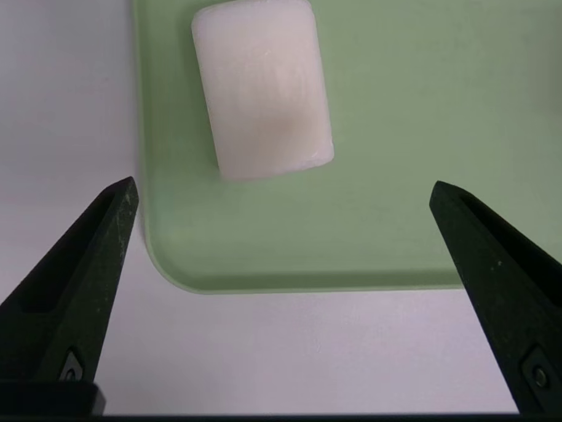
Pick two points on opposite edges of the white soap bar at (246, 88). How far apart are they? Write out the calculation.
True span ≈ 5.9 cm
Edge pixels: (204, 97), (323, 74)
Span in the image = √((323 − 204)² + (97 − 74)²) = 121 px
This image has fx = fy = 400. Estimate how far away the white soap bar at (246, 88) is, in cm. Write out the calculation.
Distance from the camera = focal length × true span ÷ span in the image = 400 × 5.9 ÷ 121 = 19.5 cm
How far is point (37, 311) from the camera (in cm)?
7.5
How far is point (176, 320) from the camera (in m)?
0.24
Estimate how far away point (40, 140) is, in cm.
22.2
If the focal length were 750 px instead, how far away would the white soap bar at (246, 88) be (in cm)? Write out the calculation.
Distance from the camera = focal length × true span ÷ span in the image = 750 × 5.9 ÷ 121 = 36.6 cm
